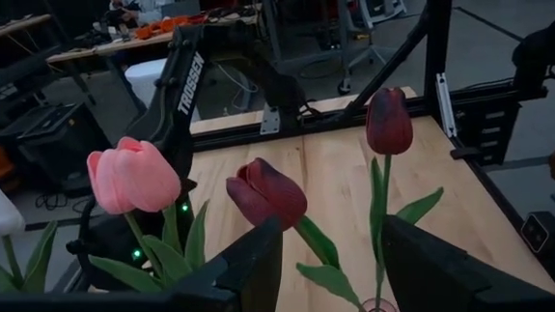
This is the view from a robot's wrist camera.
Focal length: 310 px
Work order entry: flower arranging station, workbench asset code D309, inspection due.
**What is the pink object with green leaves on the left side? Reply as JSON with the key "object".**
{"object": "tulip"}

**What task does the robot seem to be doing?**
The robot seems to be handling or arranging artificial tulips.

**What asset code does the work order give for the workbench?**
The workbench's asset code is D309.

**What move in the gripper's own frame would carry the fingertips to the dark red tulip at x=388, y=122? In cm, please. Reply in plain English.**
4.4 cm to the right, 1.8 cm up and 11.1 cm forward, relative to the hand.

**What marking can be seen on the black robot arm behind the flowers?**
It has the word "TROSSEN" in white letters.

